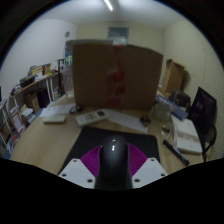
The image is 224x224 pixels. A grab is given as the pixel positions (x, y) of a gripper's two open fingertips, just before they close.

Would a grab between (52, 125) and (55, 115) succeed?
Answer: Yes

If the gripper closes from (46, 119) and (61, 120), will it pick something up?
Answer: No

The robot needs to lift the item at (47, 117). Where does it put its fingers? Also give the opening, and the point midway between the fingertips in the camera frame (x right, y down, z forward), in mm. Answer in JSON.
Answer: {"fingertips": [[49, 126], [57, 114]], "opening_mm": 83, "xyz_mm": [-253, 36, 317]}

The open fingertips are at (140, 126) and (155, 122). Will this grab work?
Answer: No

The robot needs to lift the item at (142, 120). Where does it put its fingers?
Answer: [[138, 123], [151, 119]]

